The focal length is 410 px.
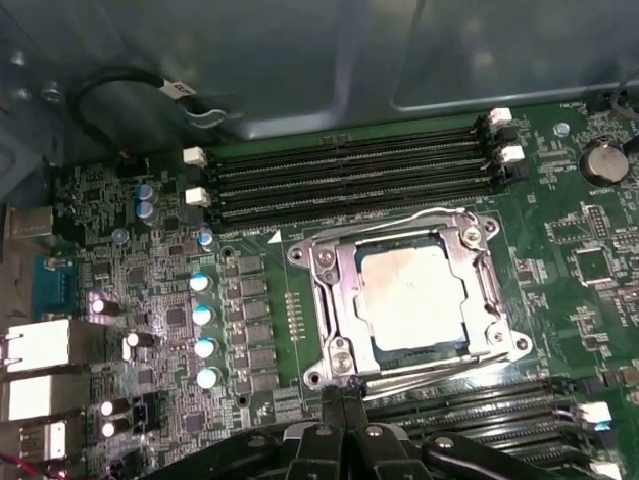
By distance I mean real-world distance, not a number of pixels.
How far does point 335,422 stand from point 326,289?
6.8cm

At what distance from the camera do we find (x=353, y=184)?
0.20m

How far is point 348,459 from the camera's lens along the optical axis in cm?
10.7

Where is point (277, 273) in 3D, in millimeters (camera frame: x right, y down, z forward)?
(-20, 16, 190)

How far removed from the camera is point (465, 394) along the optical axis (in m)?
0.17

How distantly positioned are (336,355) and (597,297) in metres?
0.13

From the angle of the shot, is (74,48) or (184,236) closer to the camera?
(74,48)

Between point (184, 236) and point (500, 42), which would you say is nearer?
point (500, 42)

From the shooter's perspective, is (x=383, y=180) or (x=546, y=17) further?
(x=383, y=180)

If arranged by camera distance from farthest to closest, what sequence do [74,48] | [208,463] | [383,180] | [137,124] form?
[383,180] → [137,124] → [74,48] → [208,463]

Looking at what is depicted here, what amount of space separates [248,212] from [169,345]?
70 mm

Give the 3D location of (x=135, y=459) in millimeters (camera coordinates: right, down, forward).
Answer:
(-77, 91, 165)

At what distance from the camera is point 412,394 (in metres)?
0.17

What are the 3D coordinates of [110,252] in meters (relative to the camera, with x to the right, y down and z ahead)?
(-0.099, 0.006, 0.191)

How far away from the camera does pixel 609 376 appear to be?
0.18 meters

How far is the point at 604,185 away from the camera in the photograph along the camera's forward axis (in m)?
0.20

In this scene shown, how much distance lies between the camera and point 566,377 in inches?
6.97

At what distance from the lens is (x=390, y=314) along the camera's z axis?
0.18m

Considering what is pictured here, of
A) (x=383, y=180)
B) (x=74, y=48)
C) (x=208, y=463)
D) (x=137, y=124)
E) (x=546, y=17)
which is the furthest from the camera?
(x=383, y=180)

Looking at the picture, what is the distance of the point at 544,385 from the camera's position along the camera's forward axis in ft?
0.58

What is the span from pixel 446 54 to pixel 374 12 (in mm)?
44

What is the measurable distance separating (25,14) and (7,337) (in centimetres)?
11.2

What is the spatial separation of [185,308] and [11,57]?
11.3cm
